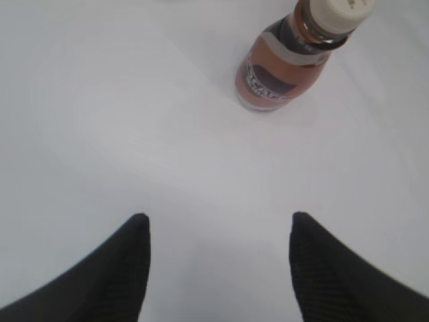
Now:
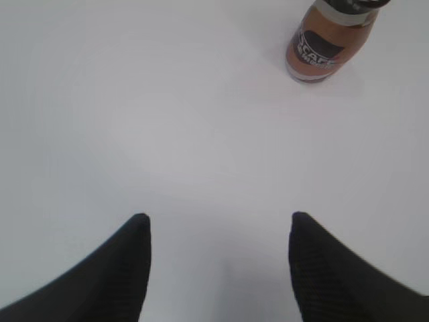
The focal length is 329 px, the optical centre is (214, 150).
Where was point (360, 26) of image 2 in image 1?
[312, 66]
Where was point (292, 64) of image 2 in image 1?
[242, 94]
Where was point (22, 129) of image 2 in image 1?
out of view
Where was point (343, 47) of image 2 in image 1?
[294, 85]
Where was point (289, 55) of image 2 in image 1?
[238, 84]
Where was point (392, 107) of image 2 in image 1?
[346, 135]
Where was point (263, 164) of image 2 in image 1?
[215, 203]
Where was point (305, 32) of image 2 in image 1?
[254, 66]
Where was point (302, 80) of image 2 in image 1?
[254, 110]
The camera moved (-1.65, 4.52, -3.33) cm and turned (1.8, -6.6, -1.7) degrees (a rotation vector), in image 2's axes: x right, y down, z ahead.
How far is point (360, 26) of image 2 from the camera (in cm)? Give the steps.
Same point in image 1: (312, 66)
Lens distortion: small
Corrected for the turn = (312, 66) rotated by (-1.8, 6.6, 1.7) degrees = (356, 77)
Shift in y = 77 - 26 = 51 px
Pixels from centre = 77 - 150 = -73 px
Depth = (focal length · move down - pixels from centre · move ahead) / shift = (329 · 4.52 - (-73) · (-3.33)) / 51 = (1487.08 - 243.09) / 51 = 1243.99 / 51 = 24.4 cm
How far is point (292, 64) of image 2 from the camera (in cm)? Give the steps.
Same point in image 1: (242, 94)
Lens distortion: small
Corrected for the turn = (242, 94) rotated by (-1.8, 6.6, 1.7) degrees = (282, 105)
Shift in y = 105 - 64 = 41 px
Pixels from centre = 105 - 150 = -45 px
Depth = (focal length · move down - pixels from centre · move ahead) / shift = (329 · 4.52 - (-45) · (-3.33)) / 41 = (1487.08 - 149.85) / 41 = 1337.23 / 41 = 32.6 cm
